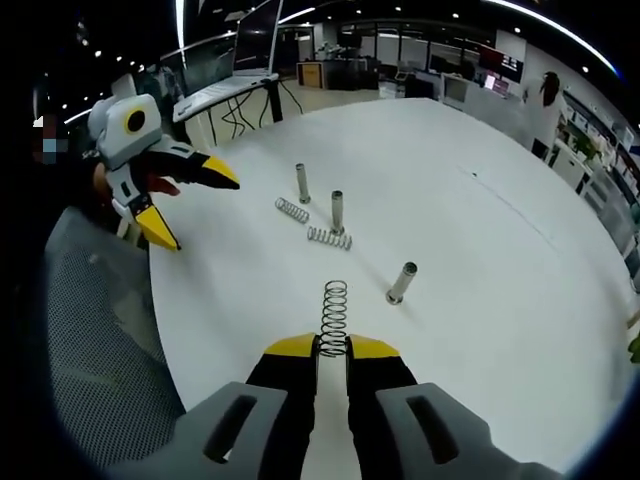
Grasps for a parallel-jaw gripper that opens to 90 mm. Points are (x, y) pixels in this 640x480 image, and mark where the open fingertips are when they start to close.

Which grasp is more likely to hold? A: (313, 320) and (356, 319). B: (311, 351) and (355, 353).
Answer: A

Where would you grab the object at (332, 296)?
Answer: [[305, 307], [364, 305]]

